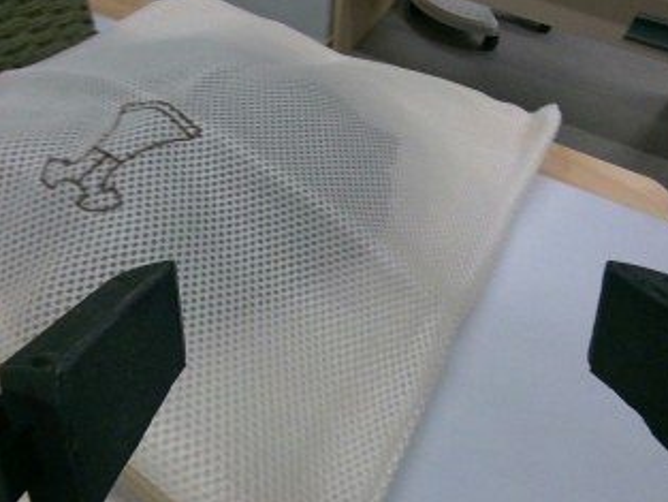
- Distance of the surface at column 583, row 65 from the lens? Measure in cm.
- Roughly 173 cm.
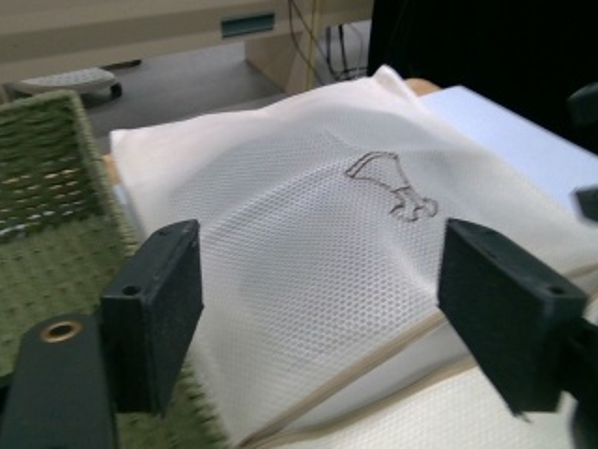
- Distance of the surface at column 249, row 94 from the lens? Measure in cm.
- Roughly 186 cm.
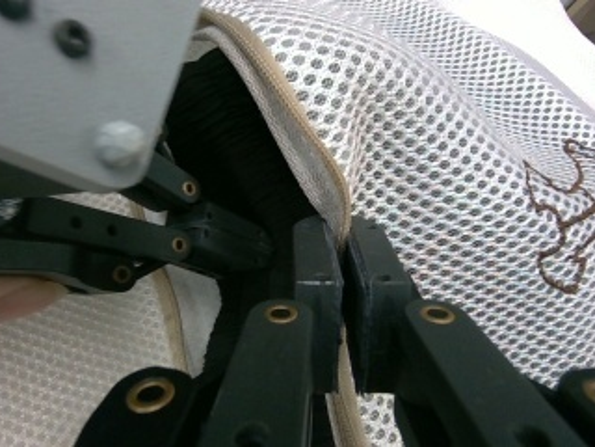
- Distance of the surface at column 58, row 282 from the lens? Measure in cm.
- Roughly 11 cm.
